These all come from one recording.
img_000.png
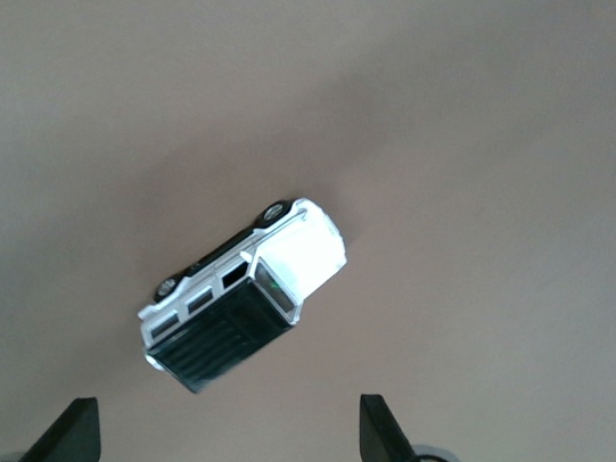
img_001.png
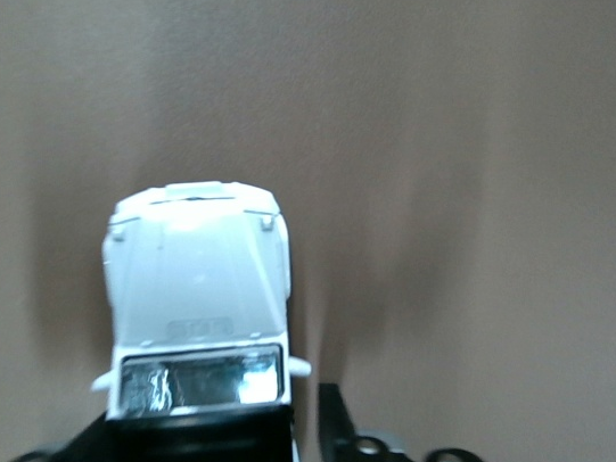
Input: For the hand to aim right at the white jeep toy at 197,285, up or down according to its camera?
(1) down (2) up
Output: (2)
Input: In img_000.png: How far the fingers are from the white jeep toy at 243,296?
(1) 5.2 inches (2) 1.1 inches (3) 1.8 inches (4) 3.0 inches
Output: (4)
